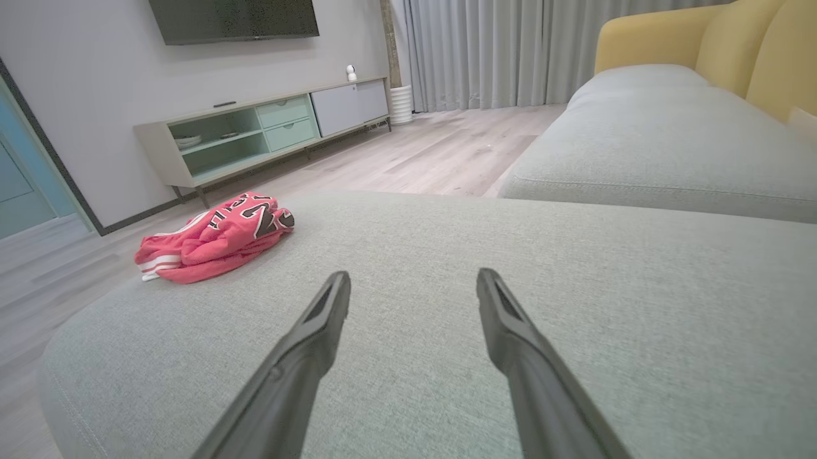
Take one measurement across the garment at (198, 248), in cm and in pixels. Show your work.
True span ~ 20.3 cm
Edges: (143, 273), (287, 209)
Apparent span = sqrt((287 - 143)**2 + (273 - 209)**2) = 158 px
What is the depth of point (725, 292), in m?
0.216
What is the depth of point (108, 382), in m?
0.270
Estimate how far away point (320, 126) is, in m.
2.426
